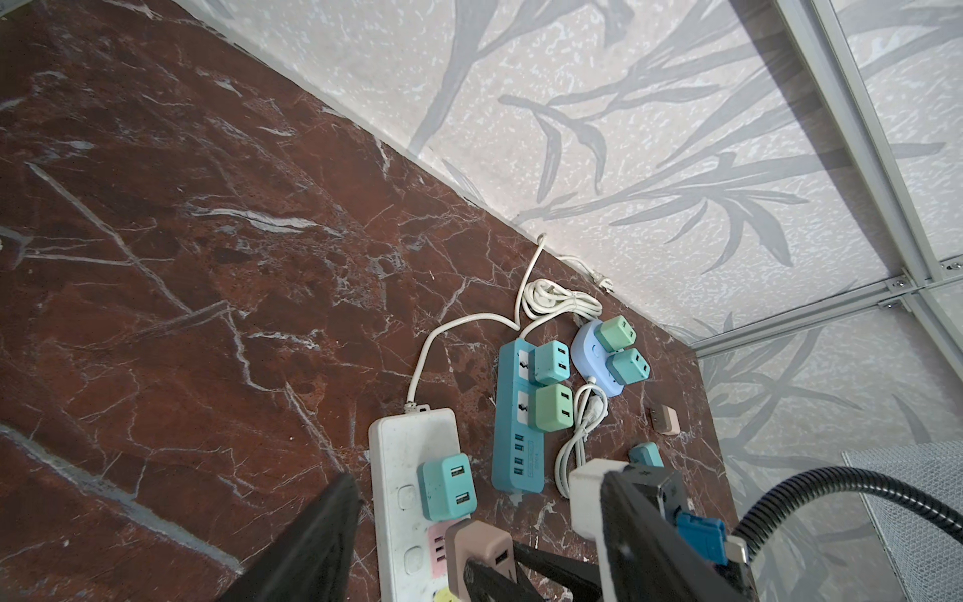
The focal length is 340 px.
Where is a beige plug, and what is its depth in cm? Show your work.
Position in the image: (476, 540)
Edge pixels: (447, 561), (513, 555)
Span in the image = sqrt((513 - 447)^2 + (561 - 555)^2) = 66 px
True span ≈ 4.7 cm
Distance from the camera = focal length * true span / span in the image = 340 * 4.7 / 66 = 24.2 cm
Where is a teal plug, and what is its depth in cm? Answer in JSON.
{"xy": [449, 500], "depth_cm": 25.2}
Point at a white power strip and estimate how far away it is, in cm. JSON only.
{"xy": [416, 437], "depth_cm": 30.2}
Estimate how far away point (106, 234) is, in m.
0.25
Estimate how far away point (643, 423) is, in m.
0.58
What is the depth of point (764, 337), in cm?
76.2
